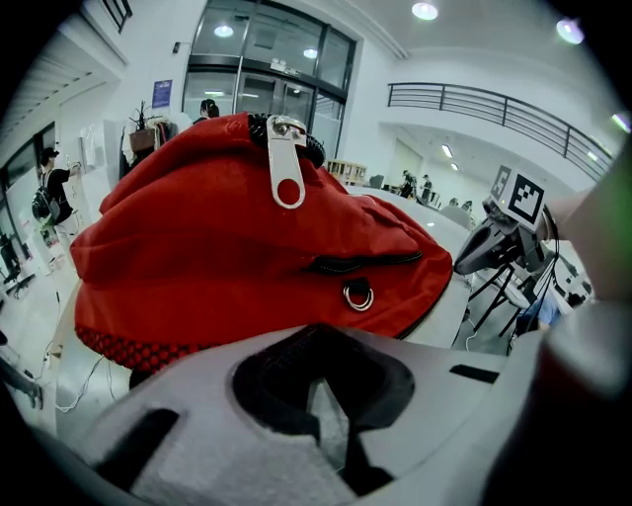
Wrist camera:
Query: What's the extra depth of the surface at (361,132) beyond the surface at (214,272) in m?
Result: around 3.07 m
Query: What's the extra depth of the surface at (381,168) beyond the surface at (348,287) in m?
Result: around 4.13 m
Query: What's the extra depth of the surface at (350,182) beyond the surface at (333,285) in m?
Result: around 2.37 m
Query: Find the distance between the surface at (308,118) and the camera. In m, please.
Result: around 2.64 m
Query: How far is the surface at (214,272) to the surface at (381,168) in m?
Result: around 5.46 m
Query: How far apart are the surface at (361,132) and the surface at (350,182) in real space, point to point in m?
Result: around 2.06 m
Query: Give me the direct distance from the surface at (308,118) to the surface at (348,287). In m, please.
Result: around 3.92 m
